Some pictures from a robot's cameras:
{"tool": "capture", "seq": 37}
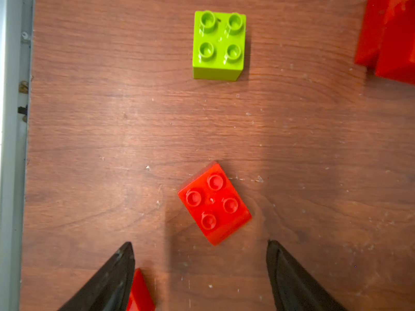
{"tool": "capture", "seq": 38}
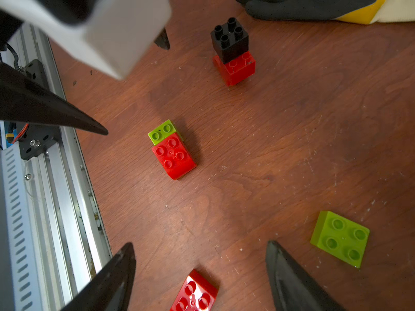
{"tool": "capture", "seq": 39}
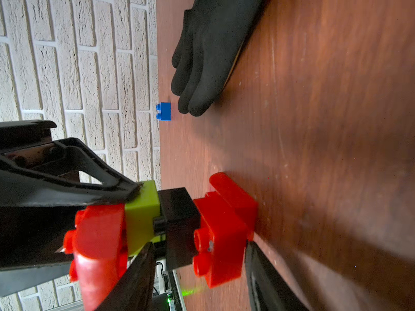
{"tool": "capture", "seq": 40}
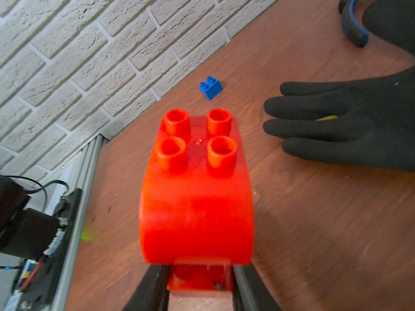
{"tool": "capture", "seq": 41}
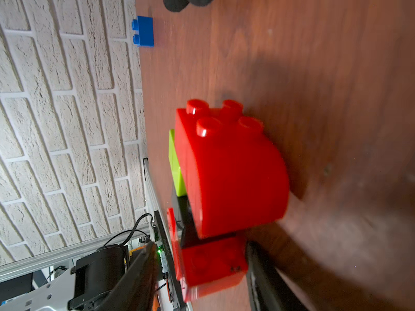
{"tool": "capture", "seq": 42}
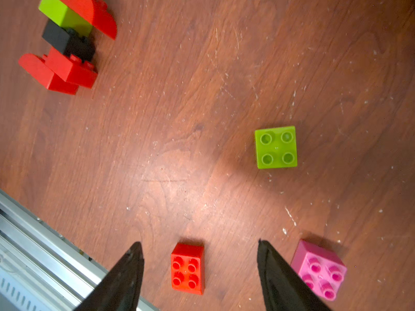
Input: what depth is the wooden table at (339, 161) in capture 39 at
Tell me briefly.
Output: The wooden table at (339, 161) in capture 39 sits about 61 mm away.
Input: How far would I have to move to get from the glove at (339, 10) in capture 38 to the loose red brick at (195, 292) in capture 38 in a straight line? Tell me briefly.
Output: ~329 mm
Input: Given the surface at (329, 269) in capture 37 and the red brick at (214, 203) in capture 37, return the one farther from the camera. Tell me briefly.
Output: The surface at (329, 269) in capture 37, it's more distant.
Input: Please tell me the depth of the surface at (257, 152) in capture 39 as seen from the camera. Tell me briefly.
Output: About 99 mm from the camera.
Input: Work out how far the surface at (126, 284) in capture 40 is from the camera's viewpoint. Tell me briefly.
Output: 185 mm from the camera.
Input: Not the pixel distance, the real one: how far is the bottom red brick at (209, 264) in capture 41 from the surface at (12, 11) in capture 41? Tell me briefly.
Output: Around 539 mm, point to point.
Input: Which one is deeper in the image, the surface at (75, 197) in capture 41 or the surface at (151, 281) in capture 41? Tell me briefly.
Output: Farther: the surface at (75, 197) in capture 41
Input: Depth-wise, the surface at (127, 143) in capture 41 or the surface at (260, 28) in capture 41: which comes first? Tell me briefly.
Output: The nearer one is the surface at (260, 28) in capture 41.
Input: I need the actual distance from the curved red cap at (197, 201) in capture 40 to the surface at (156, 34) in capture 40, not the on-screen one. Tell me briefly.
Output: 509 mm or so.
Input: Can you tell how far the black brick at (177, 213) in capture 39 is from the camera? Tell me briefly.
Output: Its depth is about 102 mm.
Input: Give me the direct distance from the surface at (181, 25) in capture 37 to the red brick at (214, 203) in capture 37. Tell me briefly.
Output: Estimated: 116 mm.
